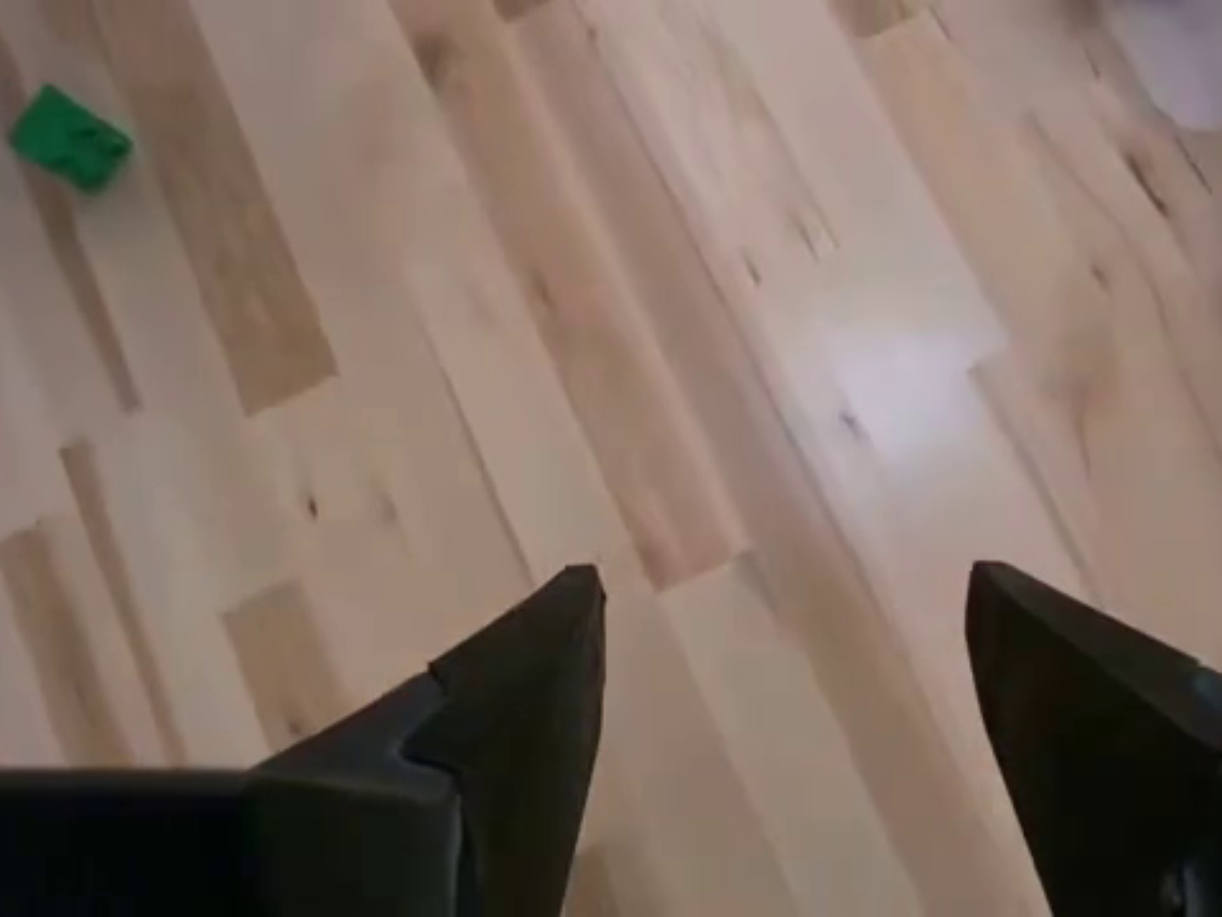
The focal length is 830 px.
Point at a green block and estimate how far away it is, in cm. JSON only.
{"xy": [70, 136], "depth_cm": 35.7}
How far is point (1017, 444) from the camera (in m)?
0.331
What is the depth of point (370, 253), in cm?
36.6
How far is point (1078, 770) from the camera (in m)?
0.077
